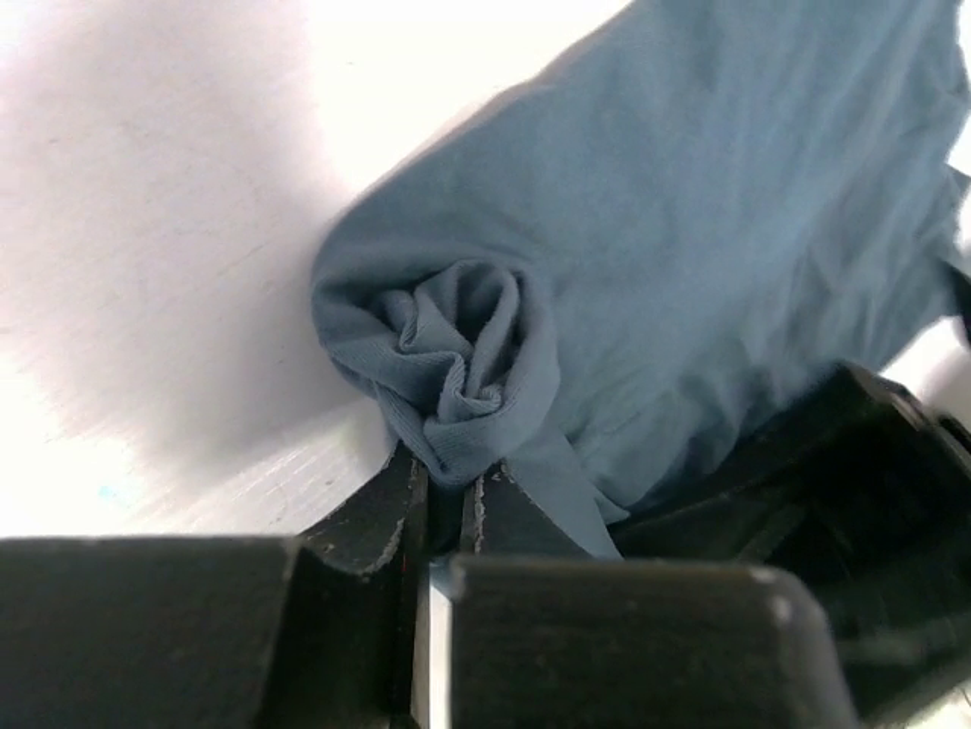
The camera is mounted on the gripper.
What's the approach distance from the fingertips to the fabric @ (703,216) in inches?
2.9 inches
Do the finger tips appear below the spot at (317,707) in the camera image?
No
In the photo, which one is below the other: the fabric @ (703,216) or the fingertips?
The fingertips
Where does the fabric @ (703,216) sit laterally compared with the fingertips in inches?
Right: 2.9 inches
